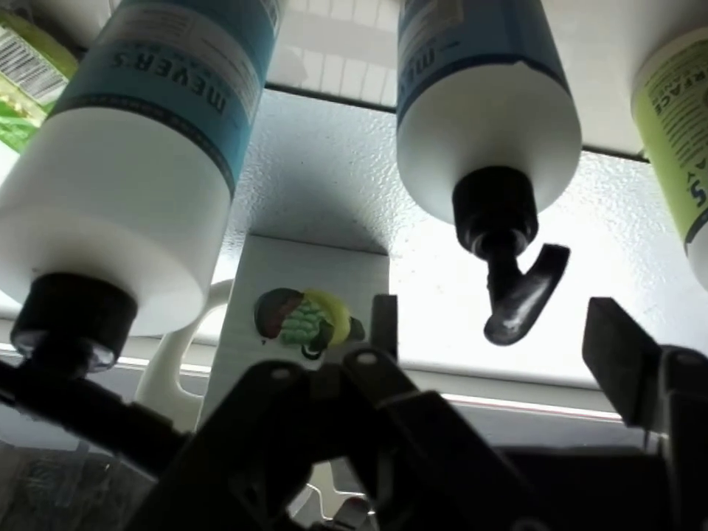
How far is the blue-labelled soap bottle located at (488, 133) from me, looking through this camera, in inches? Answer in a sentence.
The estimated depth of the blue-labelled soap bottle located at (488, 133) from the camera is 7.0 inches.
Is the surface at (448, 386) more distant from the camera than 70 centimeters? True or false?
false
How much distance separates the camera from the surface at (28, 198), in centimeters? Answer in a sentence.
From where the picture was taken, the surface at (28, 198) is about 14.4 centimeters away.
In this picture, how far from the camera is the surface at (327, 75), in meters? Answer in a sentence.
From the viewpoint of this photo, the surface at (327, 75) is 0.297 meters away.
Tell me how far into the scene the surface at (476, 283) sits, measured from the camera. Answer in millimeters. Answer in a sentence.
Seen from the camera, the surface at (476, 283) lies at a depth of 436 millimeters.
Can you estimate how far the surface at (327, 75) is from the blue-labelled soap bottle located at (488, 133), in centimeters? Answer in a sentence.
The distance separating the blue-labelled soap bottle located at (488, 133) and the surface at (327, 75) is roughly 14.6 centimeters.
